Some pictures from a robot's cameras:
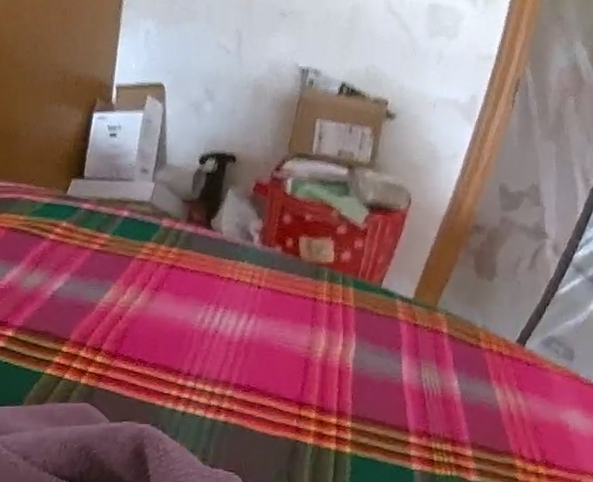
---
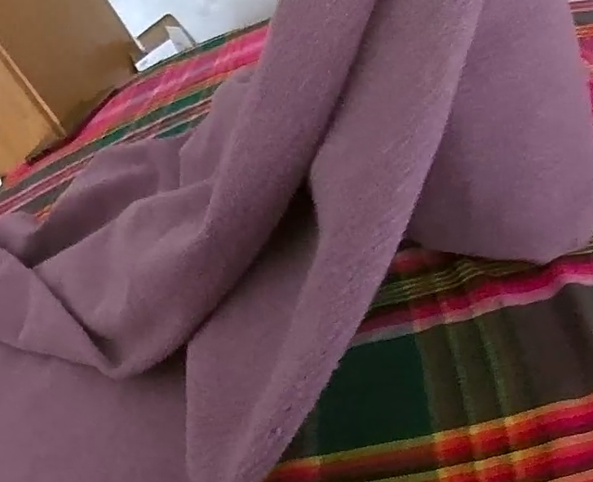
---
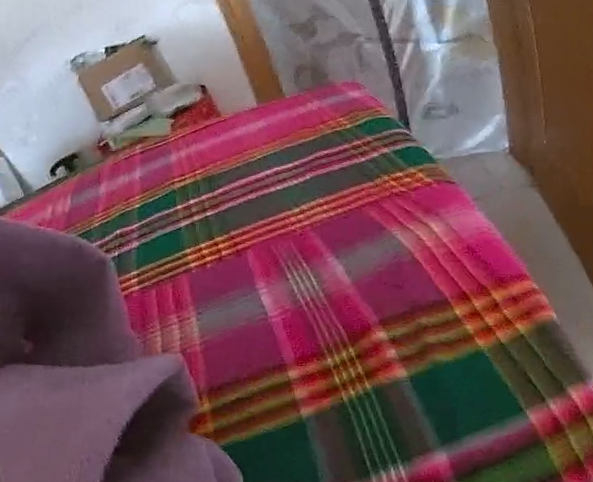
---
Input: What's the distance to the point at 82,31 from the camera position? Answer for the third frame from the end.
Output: roughly 111.1 centimeters
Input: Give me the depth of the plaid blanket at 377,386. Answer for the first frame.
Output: roughly 30.4 centimeters
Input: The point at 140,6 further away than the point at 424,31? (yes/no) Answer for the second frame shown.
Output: yes
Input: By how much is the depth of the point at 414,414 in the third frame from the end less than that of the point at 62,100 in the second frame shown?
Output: 86.6 centimeters
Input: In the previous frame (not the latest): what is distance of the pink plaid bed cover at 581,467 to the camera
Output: roughly 10.2 centimeters
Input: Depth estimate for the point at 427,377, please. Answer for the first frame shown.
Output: roughly 32.8 centimeters
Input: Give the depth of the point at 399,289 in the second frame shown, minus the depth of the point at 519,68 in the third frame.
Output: -127.3 centimeters
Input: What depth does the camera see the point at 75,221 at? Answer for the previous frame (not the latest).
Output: roughly 26.8 centimeters
